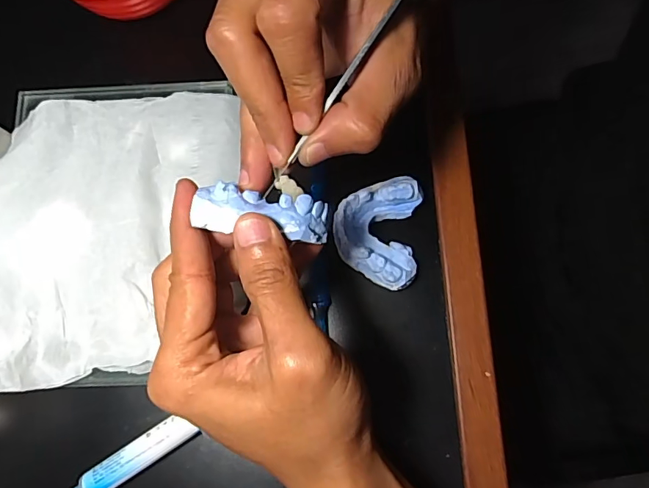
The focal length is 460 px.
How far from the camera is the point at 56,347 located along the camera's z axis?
0.904 feet

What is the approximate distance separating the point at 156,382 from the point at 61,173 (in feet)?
0.605

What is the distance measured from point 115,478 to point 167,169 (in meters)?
0.186

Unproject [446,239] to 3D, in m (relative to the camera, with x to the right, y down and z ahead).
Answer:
(0.077, -0.003, 0.293)

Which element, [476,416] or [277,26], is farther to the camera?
[476,416]

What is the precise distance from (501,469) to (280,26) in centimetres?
25.6

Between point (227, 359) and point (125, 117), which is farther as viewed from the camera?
point (125, 117)

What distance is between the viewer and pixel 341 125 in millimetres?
188

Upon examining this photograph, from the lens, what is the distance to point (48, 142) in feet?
0.973

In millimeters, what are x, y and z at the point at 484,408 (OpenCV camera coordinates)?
(93, 96, 269)

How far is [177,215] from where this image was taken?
0.654ft

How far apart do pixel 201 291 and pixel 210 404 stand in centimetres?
4.5

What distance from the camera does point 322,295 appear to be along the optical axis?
0.936 ft

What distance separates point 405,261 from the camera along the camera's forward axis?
11.11 inches

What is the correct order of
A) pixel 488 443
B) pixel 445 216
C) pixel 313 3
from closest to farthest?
pixel 313 3 < pixel 488 443 < pixel 445 216

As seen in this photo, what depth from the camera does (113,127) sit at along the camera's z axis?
1.025ft

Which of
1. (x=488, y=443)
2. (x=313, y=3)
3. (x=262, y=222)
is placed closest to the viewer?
(x=313, y=3)

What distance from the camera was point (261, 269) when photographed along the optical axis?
182 mm

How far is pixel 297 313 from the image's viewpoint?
0.175m

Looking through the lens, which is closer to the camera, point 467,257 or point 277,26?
point 277,26

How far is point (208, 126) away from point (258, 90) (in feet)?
0.449

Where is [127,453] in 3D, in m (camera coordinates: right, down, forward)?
(-0.112, 0.119, 0.263)

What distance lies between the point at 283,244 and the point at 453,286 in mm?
139
